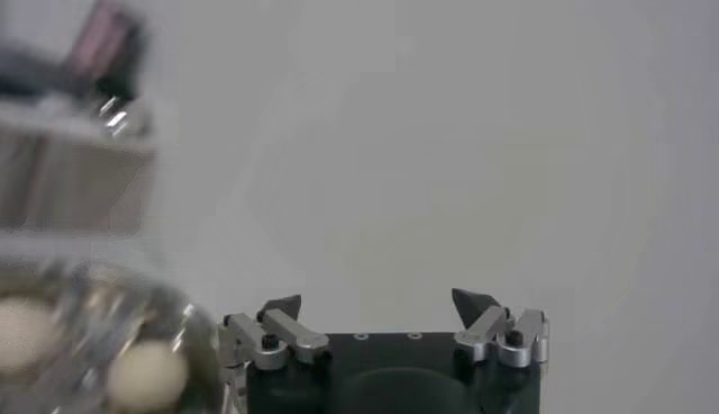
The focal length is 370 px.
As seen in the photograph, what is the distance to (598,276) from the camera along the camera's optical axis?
1.243 ft

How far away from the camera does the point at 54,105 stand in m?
0.864

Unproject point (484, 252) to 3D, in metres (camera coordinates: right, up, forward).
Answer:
(0.147, -0.046, 0.444)

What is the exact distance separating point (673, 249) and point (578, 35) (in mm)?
243

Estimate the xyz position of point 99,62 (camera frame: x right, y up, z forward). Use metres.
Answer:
(-0.729, 0.419, 1.015)

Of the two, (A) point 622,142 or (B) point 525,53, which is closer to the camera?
(A) point 622,142

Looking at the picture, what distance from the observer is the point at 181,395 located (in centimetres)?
39.0

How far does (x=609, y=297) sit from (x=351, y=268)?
0.329 metres

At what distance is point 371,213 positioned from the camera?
1.784 feet

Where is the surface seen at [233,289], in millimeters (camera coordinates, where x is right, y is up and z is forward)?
(-248, -145, 709)

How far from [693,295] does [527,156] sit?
20.1cm

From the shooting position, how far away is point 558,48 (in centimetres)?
41.1

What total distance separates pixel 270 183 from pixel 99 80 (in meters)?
0.688

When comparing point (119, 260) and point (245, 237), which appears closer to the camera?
point (245, 237)

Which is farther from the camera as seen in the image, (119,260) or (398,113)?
(119,260)

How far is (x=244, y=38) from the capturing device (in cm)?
76.4

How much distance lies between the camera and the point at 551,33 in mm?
417

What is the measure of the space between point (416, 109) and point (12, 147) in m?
1.021

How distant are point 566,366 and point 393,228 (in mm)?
258

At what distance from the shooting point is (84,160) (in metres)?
1.019

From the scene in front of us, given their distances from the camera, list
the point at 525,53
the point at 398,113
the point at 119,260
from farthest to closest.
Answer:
1. the point at 119,260
2. the point at 398,113
3. the point at 525,53

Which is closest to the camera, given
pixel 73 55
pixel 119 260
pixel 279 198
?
pixel 279 198

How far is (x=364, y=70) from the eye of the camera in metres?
0.568
